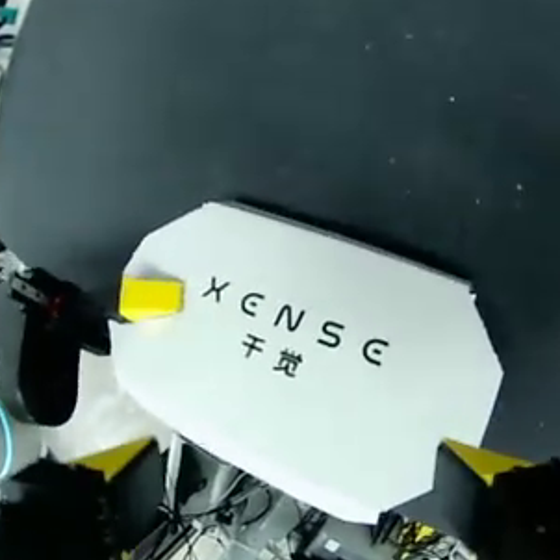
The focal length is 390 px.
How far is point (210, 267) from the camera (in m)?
0.268
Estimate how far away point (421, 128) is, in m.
0.241
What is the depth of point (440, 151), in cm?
23.9
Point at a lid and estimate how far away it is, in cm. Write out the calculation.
Location: (318, 358)
Opposite edges: (256, 477), (347, 239)
Apparent span = sqrt((347 - 256)**2 + (477 - 239)**2) = 255 px
Actual span ~ 16.1 cm
Depth = focal length * actual span / apparent span = 390 * 16.1 / 255 = 24.6 cm
